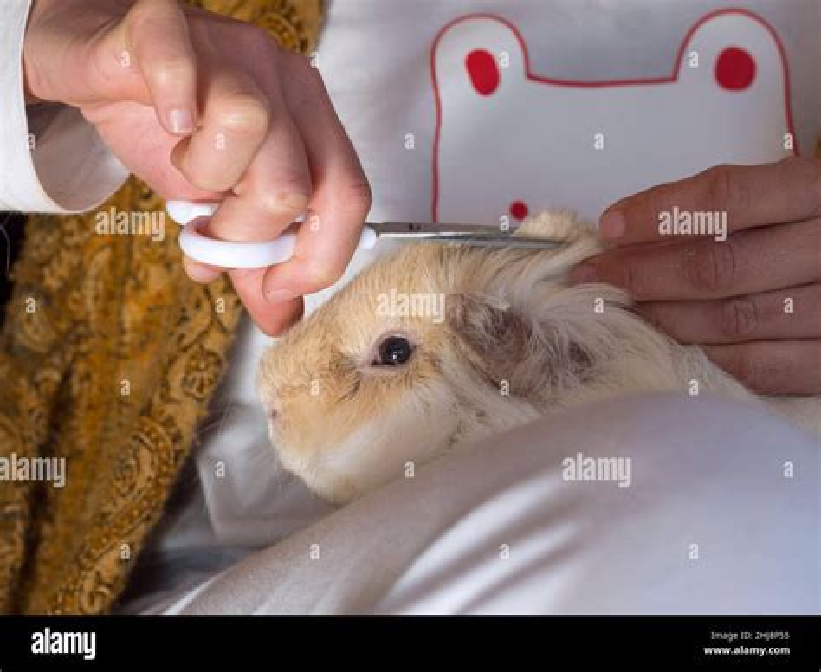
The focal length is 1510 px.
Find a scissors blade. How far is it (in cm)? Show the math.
Pixel: (459, 234)
Edges: (368, 224), (563, 243)
Apparent size = sqrt((563 - 368)^2 + (243 - 224)^2) = 196 px
Actual size: about 7.1 cm
Distance = focal length * actual size / apparent size = 1510 * 7.1 / 196 = 54.7 cm
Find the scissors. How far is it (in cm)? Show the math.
Pixel: (368, 239)
Edges: (181, 239), (562, 243)
Apparent size = sqrt((562 - 181)^2 + (243 - 239)^2) = 381 px
Actual size: about 11.8 cm
Distance = focal length * actual size / apparent size = 1510 * 11.8 / 381 = 46.8 cm
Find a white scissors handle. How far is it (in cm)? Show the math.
Pixel: (234, 250)
Edges: (181, 232), (369, 248)
Apparent size = sqrt((369 - 181)^2 + (248 - 232)^2) = 189 px
Actual size: about 5.7 cm
Distance = focal length * actual size / apparent size = 1510 * 5.7 / 189 = 45.5 cm
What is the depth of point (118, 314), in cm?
63.9
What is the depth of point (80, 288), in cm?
64.1
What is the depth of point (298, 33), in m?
0.613
